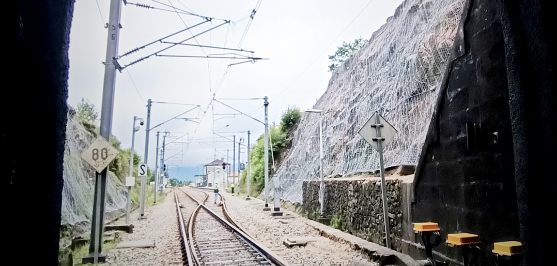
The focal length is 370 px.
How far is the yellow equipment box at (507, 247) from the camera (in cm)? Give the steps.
Opposite edges: (492, 249), (522, 248)
Real size ≈ 31.8 cm
Apparent size = √((522 − 492)² + (249 − 248)²) = 30 px
Distance = focal length × real size / apparent size = 370 × 31.8 / 30 = 392.2 cm
